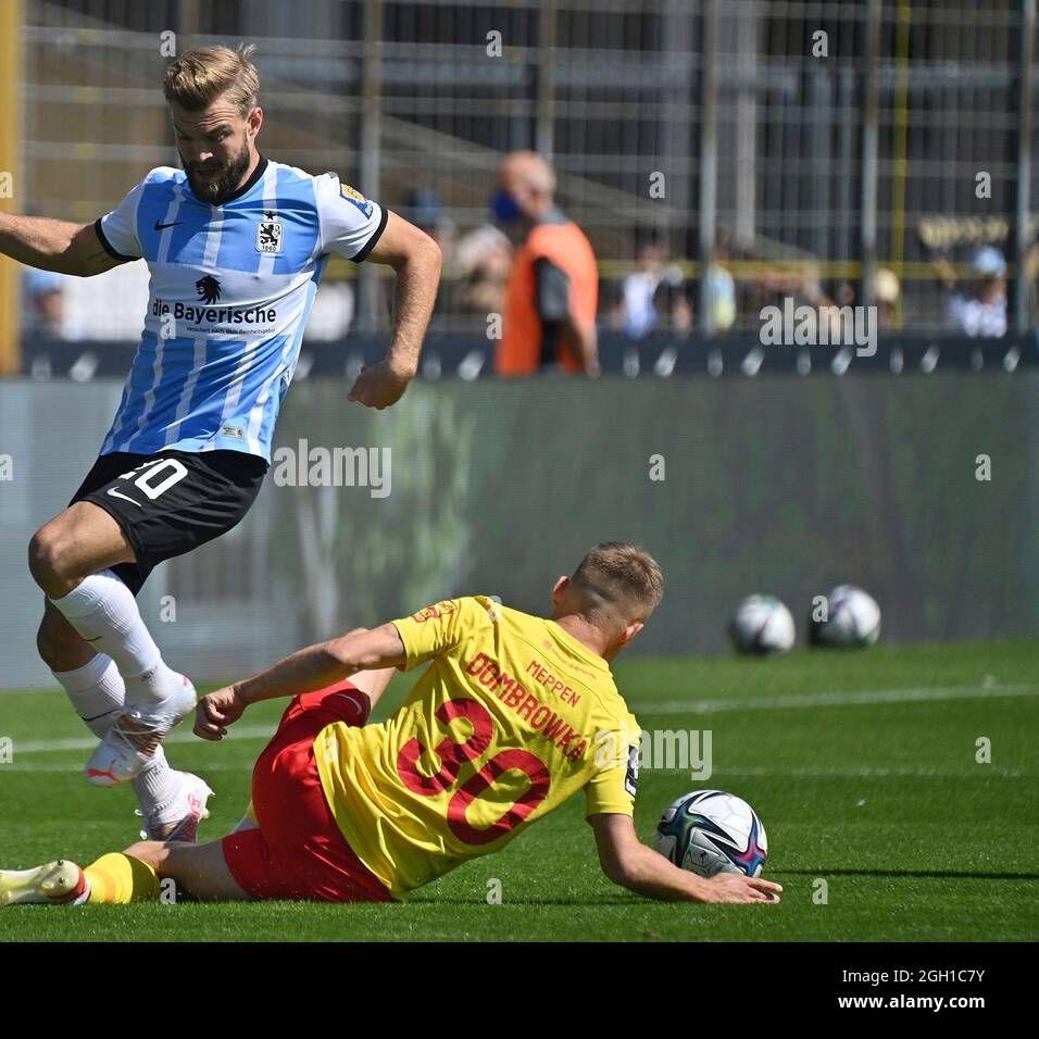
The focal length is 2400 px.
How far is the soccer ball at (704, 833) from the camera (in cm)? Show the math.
Edge pixels: (654, 838), (767, 838)
Physical size ≈ 31.2 cm
Apparent size = 767 - 654 = 113 px
Distance from the camera = focal length · physical size / apparent size = 2400 · 31.2 / 113 = 662.7 cm
